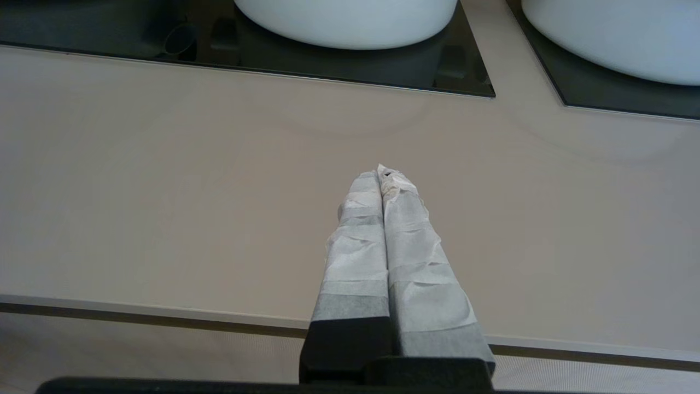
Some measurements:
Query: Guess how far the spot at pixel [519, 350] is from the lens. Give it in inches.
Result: approximately 9.2 inches
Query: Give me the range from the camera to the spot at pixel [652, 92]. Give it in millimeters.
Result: approximately 418 millimeters
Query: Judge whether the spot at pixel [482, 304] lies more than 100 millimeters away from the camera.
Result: yes
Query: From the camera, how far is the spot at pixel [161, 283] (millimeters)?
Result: approximately 239 millimeters
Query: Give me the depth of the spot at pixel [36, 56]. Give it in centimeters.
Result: approximately 38.5 centimeters
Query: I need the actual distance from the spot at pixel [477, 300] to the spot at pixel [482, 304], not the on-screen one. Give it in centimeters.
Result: approximately 0.4 centimeters
